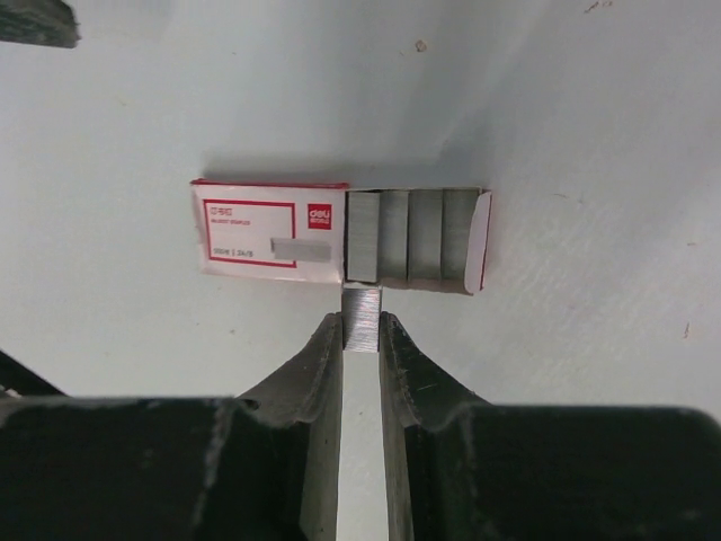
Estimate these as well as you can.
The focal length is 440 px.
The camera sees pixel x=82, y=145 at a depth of 20.6cm.
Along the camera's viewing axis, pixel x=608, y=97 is 15.0cm out.
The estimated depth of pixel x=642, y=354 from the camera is 17.0cm.
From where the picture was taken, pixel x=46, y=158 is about 21.3cm away.
